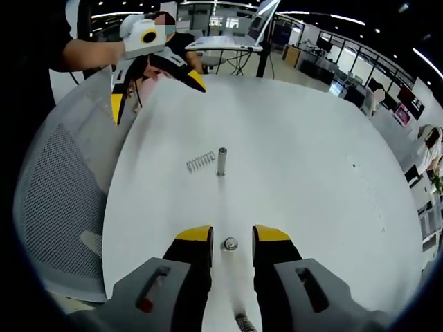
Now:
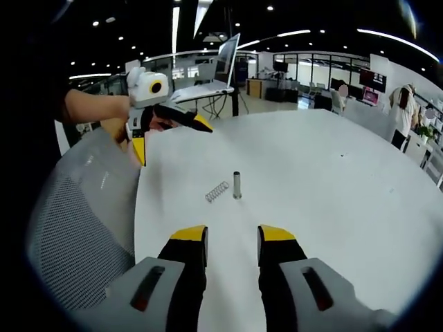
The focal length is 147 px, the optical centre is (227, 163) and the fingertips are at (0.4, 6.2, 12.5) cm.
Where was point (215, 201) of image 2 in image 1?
[196, 172]
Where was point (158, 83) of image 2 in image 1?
[151, 32]
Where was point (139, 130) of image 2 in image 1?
[121, 84]
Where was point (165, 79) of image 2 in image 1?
[160, 29]
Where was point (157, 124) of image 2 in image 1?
[153, 73]
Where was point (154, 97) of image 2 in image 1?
[147, 46]
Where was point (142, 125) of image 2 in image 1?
[126, 79]
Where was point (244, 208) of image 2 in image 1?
[225, 187]
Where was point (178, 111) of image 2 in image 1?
[173, 63]
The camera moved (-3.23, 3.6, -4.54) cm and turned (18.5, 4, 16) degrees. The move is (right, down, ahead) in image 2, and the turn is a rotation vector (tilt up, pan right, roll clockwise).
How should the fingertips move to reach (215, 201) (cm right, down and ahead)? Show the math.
In image 1: (196, 172)
Lens distortion: small
With the camera's turn undone = (196, 172) rotated by (-18.5, -4, -16) degrees = (193, 233)
Shift in y = 233 - 201 = 32 px
Pixels from centre = 233 - 163 = 70 px
Depth = (focal length × move down - pixels from centre × move ahead) / shift = (147 × 3.6 - 70 × (-4.54)) / 32 = (529.2 - (-317.8)) / 32 = 847 / 32 = 26.5 cm
Right of the camera = (x - centre x) × depth / focal length = (215 - 227) × 26.5 / 147 = -2.2 cm
Down from the camera = (y - centre y) × depth / focal length = (201 - 163) × 26.5 / 147 = 6.9 cm
From the fingertips = (right, down, depth) - fingertips = (-2.2, 6.9, 26.5) - (0.4, 6.2, 12.5) = (-2.6, 0.7, 14.0) cm
Would closing now pinch that exact spot? no
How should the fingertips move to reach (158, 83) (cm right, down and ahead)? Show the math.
In image 1: (151, 32)
Lens distortion: too large to triangulate
Depth by eye ≈ 18.8 cm
Right of the camera ≈ -10.9 cm
Down from the camera ≈ -12.7 cm
From the fingertips = (right, down, depth) - fingertips = (-10.9, -12.7, 18.8) - (0.4, 6.2, 12.5) = (-11.3, -18.9, 6.3) cm
Would closing now pinch that exact spot? no
